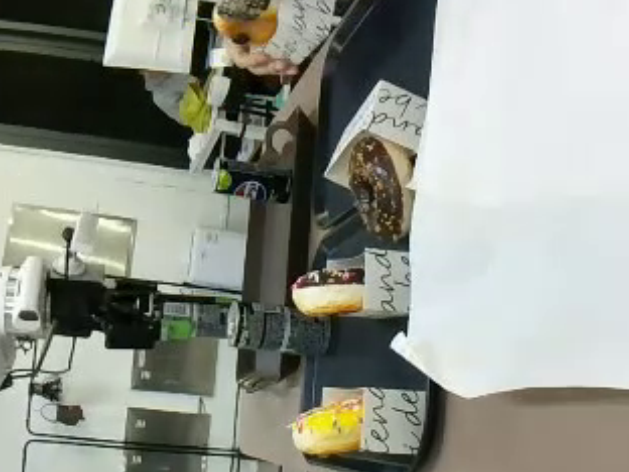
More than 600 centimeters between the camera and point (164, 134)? no
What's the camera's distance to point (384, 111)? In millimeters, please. Approximately 642 millimeters.
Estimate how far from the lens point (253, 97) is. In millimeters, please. It's about 2121 millimeters away.
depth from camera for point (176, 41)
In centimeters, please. Roughly 202.1 centimeters from the viewpoint.
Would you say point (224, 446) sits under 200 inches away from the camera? yes
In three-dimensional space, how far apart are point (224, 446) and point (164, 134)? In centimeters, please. Estimated: 124.5 centimeters.
